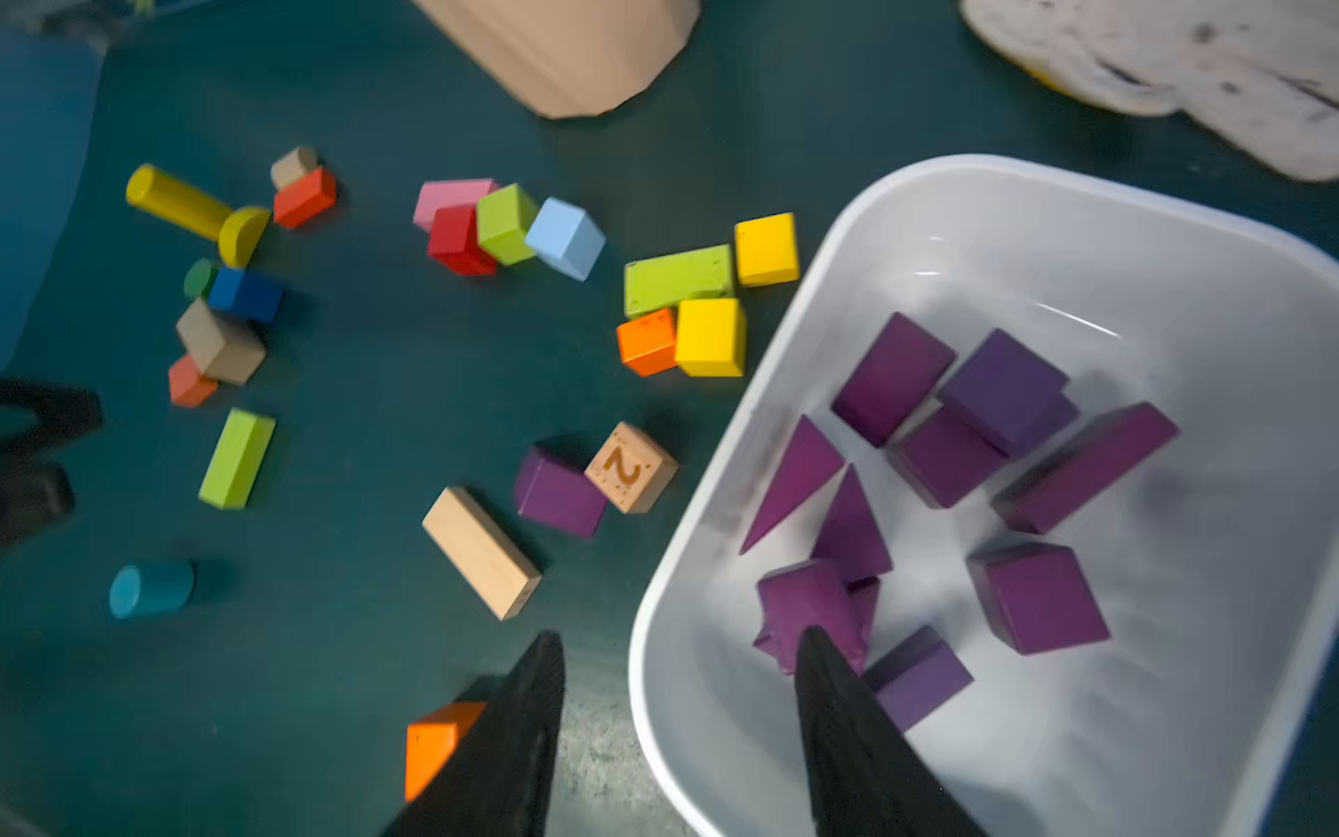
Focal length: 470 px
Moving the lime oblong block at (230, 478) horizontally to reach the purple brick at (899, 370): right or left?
Right.
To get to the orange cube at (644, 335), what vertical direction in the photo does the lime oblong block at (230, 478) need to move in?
Up.
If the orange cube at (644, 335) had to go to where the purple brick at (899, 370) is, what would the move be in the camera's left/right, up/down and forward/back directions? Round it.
Right 11 cm, then down 2 cm, then back 4 cm.
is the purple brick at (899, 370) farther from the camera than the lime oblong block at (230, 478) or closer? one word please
Closer.
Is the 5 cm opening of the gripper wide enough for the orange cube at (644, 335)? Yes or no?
Yes.
